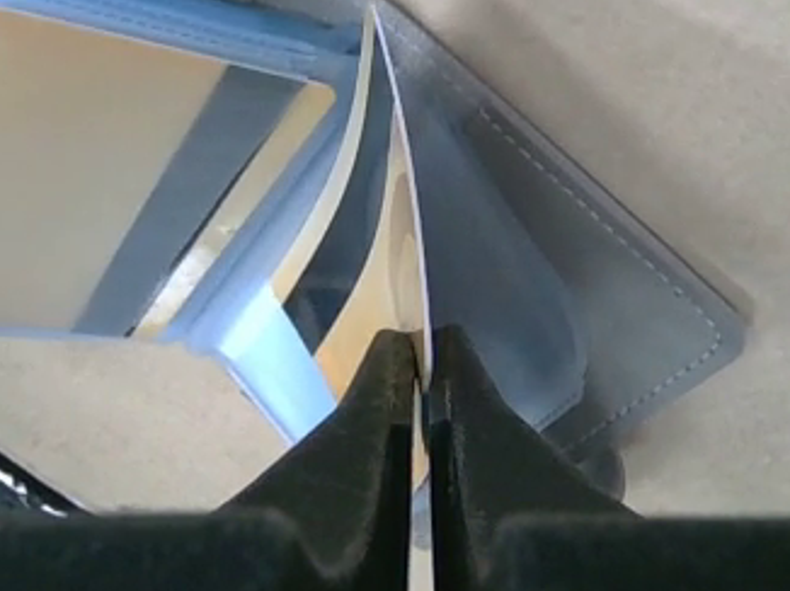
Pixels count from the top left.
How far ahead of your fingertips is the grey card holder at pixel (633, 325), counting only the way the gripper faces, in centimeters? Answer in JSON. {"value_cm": 1.2}
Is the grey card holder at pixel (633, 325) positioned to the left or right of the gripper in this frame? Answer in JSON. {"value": "right"}
